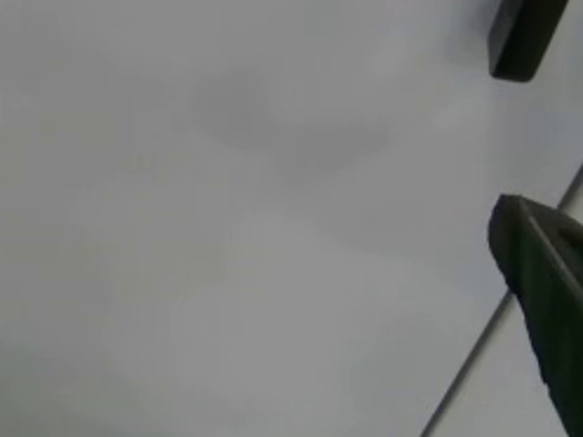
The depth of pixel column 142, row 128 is 0.306 metres.
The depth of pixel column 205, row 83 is 0.287 metres.
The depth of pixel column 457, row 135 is 0.290 metres.
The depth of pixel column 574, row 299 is 0.110 metres.
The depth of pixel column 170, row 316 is 0.403 metres.
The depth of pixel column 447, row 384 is 0.401 metres.
